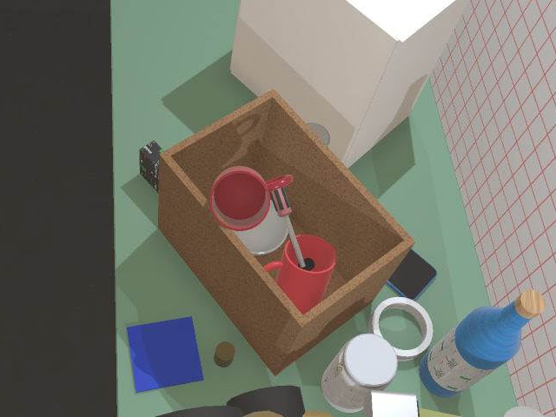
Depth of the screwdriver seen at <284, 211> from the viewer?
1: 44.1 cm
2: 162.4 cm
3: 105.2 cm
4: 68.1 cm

3

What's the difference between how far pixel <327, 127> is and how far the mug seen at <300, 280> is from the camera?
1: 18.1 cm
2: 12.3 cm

1

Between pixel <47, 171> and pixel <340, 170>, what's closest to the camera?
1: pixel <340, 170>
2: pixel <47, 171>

1

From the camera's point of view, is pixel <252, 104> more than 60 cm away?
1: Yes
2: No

1

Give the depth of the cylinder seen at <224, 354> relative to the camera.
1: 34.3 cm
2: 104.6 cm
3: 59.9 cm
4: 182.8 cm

2

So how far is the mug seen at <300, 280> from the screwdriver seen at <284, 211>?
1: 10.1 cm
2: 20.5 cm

1

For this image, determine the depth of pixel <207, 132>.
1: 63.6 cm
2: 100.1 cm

2

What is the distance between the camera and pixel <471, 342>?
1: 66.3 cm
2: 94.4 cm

2

